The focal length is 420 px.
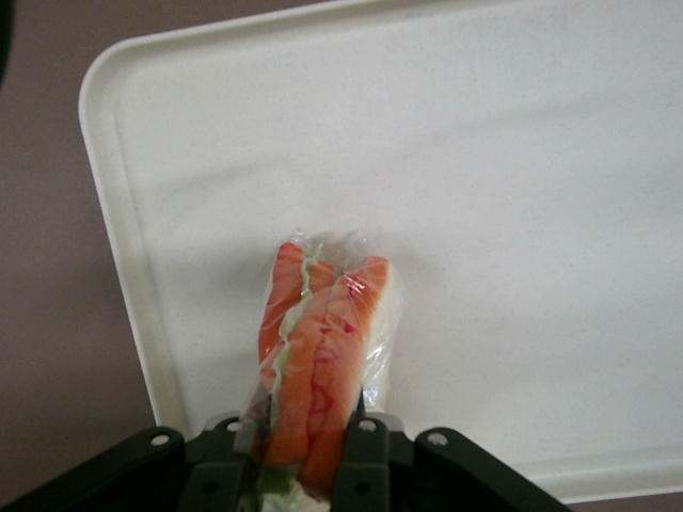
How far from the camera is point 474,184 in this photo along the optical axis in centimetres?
20.6

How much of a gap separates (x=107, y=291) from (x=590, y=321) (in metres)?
0.26

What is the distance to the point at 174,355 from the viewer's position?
0.23 m

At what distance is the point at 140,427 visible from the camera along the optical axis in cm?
23.7

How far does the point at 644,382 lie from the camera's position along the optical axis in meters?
0.22

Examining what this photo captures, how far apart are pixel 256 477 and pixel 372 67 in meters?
0.18

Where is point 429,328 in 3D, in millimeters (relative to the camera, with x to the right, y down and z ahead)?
(45, 35, 219)

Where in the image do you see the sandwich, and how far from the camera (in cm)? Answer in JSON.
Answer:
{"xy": [320, 351], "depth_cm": 14.0}

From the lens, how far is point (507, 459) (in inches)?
9.05

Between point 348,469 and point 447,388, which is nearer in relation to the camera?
point 348,469

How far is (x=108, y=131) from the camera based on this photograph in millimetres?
205

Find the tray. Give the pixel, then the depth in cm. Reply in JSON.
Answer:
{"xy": [512, 192], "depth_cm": 20.5}

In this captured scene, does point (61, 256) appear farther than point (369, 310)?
Yes

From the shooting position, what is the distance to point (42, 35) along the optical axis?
203mm

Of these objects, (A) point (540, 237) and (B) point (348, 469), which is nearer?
(B) point (348, 469)

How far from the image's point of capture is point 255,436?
0.374 ft

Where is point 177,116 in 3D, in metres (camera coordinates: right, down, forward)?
(-0.083, -0.072, 0.204)

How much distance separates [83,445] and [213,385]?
0.09 m

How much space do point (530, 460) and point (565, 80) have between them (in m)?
0.20
